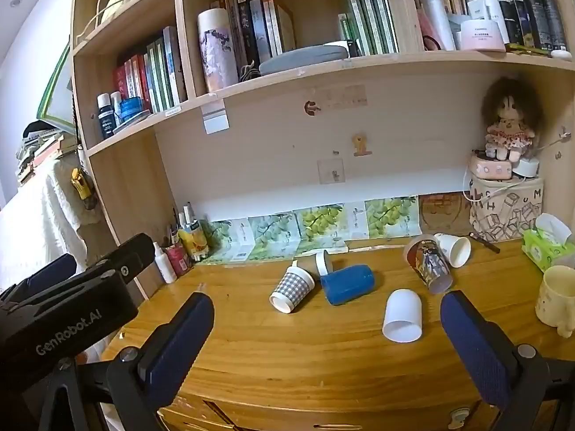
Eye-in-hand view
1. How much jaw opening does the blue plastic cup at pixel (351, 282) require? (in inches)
It measures about 2.6 inches.
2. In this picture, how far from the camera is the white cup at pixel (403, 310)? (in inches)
The camera is 16.7 inches from the white cup at pixel (403, 310).
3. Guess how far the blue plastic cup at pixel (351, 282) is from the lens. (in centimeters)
53.9 centimeters from the camera.
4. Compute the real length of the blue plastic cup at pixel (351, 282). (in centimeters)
Best guess, 10.5 centimeters.
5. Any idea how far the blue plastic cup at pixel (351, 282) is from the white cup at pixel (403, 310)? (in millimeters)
My estimate is 141 millimeters.
